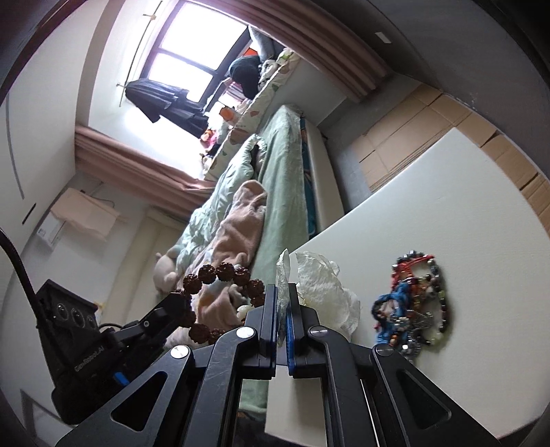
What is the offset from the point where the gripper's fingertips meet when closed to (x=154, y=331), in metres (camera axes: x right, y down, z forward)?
(-0.107, 0.045, 0.017)

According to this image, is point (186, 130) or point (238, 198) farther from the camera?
point (186, 130)

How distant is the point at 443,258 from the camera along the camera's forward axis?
0.577 feet

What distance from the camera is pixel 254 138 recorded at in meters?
1.128

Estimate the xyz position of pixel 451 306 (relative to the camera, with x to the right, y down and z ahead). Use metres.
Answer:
(0.169, 0.068, 0.147)

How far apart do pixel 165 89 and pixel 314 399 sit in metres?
2.657

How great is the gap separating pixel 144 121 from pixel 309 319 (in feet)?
9.798

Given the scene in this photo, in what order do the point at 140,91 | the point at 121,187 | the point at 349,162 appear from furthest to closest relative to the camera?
1. the point at 121,187
2. the point at 140,91
3. the point at 349,162

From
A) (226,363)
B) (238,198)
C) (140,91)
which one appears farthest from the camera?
(140,91)

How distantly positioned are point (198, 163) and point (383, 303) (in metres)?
2.471

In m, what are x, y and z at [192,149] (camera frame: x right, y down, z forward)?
(-1.060, -1.086, 2.312)

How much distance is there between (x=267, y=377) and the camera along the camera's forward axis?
0.068 metres

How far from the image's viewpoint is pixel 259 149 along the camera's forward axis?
1.027 meters

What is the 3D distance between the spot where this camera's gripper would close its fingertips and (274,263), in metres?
0.365

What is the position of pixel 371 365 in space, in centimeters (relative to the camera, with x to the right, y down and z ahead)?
(3.3, 4.6, 6.1)

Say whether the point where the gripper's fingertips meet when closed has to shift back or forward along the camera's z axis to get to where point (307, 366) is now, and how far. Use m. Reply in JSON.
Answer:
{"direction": "back", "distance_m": 0.064}

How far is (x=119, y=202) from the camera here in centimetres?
212.5

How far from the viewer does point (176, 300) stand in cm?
16.3

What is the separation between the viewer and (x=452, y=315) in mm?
143

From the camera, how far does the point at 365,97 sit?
50.16 inches

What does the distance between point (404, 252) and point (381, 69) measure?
5.182ft

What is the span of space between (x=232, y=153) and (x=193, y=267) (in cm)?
115.6

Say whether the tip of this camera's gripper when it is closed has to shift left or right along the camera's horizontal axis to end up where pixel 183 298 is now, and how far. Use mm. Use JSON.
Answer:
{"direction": "left", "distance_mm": 84}

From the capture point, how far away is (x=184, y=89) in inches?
72.74

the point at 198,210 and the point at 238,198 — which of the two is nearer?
the point at 238,198

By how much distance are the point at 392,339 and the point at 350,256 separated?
0.150m

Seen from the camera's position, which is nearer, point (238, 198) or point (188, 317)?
point (188, 317)
